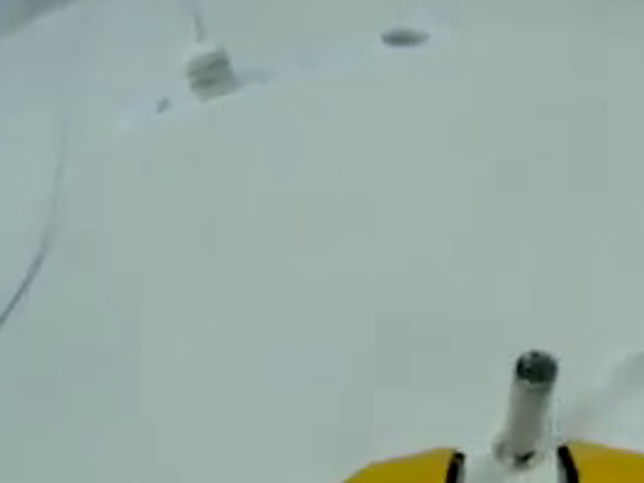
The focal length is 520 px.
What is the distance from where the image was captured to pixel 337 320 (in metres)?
0.219

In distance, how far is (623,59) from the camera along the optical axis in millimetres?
351

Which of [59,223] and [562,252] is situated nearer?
[562,252]

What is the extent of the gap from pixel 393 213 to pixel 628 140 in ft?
0.515

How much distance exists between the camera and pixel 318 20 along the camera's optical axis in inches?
18.82

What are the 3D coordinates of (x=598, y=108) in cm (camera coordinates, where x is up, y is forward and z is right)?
(9.0, 30.1, 18.1)

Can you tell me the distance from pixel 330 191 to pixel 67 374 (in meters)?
0.170

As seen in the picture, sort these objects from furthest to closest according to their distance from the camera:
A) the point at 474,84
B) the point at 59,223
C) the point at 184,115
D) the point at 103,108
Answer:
the point at 103,108, the point at 184,115, the point at 474,84, the point at 59,223

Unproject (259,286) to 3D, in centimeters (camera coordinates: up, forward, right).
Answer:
(-2.1, 24.1, -3.0)

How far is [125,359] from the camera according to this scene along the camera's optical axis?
224mm

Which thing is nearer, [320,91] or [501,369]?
[501,369]

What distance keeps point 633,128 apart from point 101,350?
0.333 meters

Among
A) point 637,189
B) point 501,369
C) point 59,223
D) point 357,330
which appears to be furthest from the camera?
point 59,223

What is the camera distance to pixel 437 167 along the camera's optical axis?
28.2 cm

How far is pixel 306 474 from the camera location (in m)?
0.173

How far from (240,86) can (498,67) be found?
203mm

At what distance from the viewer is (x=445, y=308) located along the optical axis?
0.213 m

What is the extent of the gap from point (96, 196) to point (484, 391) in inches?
10.46

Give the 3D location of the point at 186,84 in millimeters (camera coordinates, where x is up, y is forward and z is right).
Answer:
(126, 416, -121)

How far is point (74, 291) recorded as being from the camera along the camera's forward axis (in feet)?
0.859

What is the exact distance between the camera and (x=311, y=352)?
0.210 meters

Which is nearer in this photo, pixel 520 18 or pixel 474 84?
pixel 474 84

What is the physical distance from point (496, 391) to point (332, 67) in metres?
0.293
